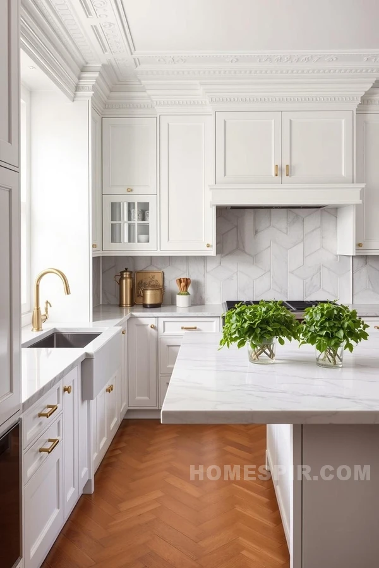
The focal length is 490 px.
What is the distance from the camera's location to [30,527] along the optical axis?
1825 millimetres

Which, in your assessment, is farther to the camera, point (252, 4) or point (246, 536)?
point (252, 4)

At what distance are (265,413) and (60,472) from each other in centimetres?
124

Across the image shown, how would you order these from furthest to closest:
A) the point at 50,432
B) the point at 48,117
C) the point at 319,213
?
1. the point at 319,213
2. the point at 48,117
3. the point at 50,432

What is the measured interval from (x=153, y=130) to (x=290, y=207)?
128 centimetres

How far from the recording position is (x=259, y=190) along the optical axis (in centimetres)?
370

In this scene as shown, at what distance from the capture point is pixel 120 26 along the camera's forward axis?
295cm

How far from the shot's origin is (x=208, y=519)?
2.41 meters

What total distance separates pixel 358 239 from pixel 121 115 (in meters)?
2.14

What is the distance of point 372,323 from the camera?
12.1ft

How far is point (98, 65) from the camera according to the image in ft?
11.2

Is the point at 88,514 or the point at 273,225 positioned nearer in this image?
the point at 88,514

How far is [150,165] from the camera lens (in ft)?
12.9

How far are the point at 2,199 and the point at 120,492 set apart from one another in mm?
1828

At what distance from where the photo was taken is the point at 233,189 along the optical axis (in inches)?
145

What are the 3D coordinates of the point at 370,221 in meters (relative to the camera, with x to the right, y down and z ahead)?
(1.43, -0.50, 3.87)

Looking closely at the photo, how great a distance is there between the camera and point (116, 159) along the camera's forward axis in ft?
12.9

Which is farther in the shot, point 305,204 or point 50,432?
point 305,204

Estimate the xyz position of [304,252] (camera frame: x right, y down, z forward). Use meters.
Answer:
(1.00, -0.27, 4.23)

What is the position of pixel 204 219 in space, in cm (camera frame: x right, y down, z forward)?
(12, -51, 389)

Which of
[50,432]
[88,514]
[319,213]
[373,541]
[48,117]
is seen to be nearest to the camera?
[373,541]

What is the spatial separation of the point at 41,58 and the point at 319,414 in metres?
2.51

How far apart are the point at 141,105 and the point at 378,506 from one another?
3331mm
